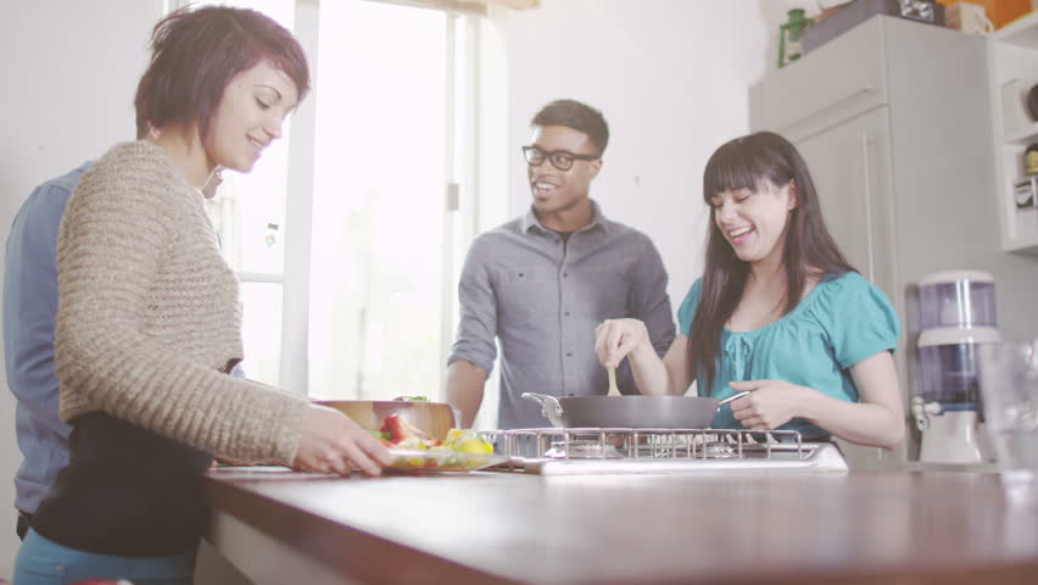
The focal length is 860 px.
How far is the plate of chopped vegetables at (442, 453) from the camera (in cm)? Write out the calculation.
Endpoints: (389, 458), (507, 458)
Physical span ≈ 10.8 cm
Span in the image = 507 - 389 = 118 px
Depth = focal length × physical span / span in the image = 860 × 10.8 / 118 = 78.7 cm
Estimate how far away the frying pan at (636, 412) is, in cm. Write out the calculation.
Endpoints: (523, 398), (727, 404)
Physical span ≈ 21.8 cm
Span in the image = √((727 - 523)² + (404 - 398)²) = 204 px
Depth = focal length × physical span / span in the image = 860 × 21.8 / 204 = 91.9 cm
